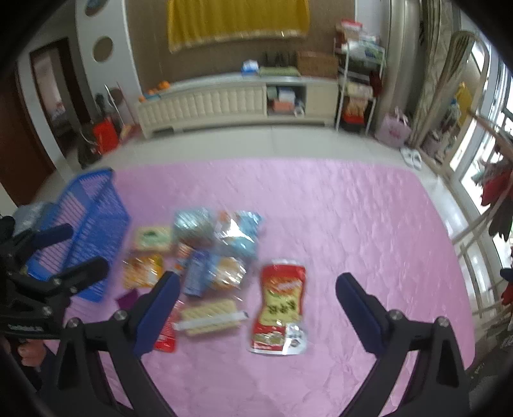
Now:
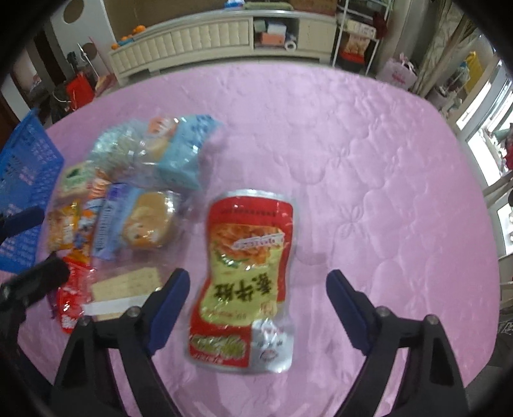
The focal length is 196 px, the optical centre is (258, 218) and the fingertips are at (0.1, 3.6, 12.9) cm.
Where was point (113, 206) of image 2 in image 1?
[200, 264]
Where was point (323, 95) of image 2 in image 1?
[325, 189]
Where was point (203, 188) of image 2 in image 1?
[257, 258]
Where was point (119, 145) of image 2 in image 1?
[200, 226]
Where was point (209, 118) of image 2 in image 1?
[258, 216]
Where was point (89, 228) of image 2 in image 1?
[180, 276]
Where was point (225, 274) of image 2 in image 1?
[273, 300]
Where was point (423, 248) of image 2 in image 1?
[385, 286]
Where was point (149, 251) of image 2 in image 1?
[226, 291]
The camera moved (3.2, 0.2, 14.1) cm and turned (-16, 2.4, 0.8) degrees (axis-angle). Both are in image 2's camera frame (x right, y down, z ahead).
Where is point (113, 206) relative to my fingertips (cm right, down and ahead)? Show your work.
Same point in image 1: (200, 264)
Lens distortion: too large to triangulate
Estimated depth ≈ 13.8 cm
Right of the camera ≈ -12.7 cm
Down from the camera ≈ -1.1 cm
Offset = (right, down, depth) − fingertips = (-12.7, -1.1, 13.8) − (0.1, 3.6, 12.9) = (-12.8, -4.7, 0.9) cm
Is that point where the fingertips would close? no
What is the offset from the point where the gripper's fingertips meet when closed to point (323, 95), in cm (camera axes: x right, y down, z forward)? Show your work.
Same point in image 1: (325, 189)
Lens distortion: too large to triangulate
Estimated depth ≈ 22.1 cm
Right of the camera ≈ 9.0 cm
Down from the camera ≈ -16.9 cm
Offset = (right, down, depth) − fingertips = (9.0, -16.9, 22.1) − (0.1, 3.6, 12.9) = (8.9, -20.5, 9.2) cm
Is that point where the fingertips would close? no
